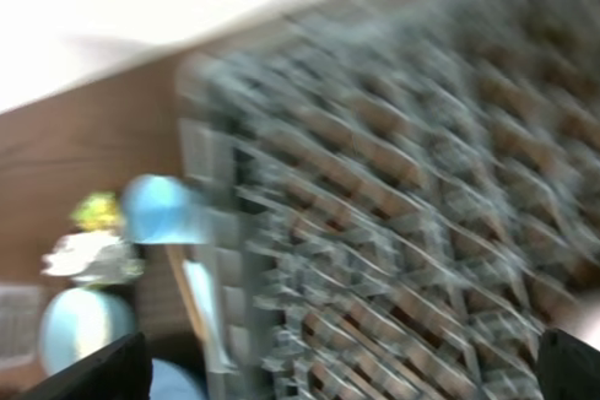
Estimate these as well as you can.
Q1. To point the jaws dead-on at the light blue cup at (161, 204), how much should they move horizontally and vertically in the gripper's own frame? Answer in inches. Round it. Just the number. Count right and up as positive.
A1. (-9, -4)

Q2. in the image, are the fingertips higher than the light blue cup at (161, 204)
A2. no

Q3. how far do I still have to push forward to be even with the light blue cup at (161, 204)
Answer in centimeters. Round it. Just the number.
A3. 36

